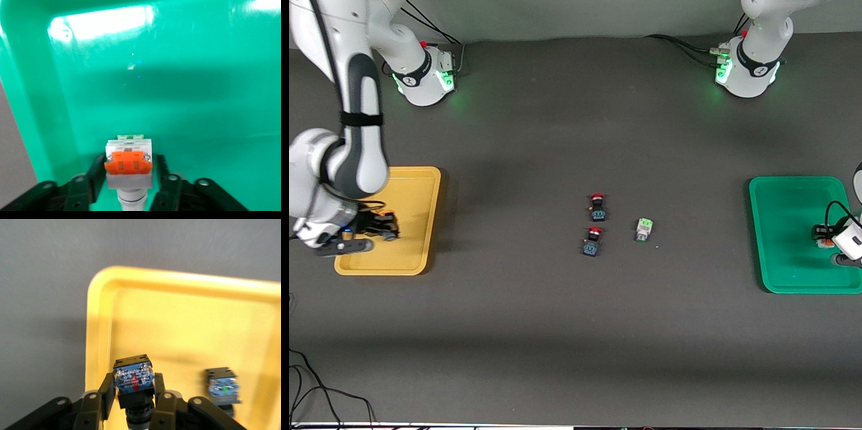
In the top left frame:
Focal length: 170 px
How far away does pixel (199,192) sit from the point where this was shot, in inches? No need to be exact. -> 4 inches.
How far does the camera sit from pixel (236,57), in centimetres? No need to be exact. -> The camera is 13 centimetres from pixel (236,57).
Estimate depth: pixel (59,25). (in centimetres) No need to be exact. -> Its depth is about 13 centimetres.
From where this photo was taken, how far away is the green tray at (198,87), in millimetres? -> 139 millimetres or so.
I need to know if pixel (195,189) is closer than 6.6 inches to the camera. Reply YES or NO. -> YES.
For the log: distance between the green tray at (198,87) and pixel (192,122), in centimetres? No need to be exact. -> Estimated: 3 centimetres.
